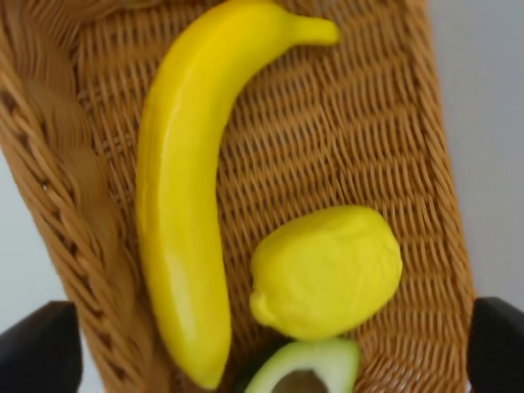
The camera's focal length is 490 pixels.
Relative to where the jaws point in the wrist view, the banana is 45 mm up.
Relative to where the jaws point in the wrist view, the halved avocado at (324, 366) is 101 mm down.
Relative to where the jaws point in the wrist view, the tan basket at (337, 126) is 6 mm up.
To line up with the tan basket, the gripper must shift right.
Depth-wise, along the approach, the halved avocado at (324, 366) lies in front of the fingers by 102 mm.
